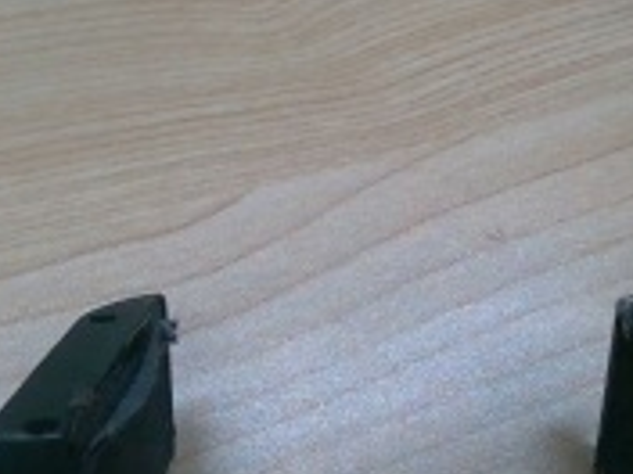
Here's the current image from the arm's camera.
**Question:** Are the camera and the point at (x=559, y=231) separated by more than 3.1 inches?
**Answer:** Yes.

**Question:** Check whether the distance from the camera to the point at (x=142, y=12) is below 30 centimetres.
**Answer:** Yes.

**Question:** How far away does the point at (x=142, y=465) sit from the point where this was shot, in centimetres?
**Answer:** 7.7 centimetres.

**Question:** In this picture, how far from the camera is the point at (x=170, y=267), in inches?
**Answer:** 4.8 inches.

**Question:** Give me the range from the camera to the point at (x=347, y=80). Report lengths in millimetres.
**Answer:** 146 millimetres.

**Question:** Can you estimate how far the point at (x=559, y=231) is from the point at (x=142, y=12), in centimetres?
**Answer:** 9.0 centimetres.

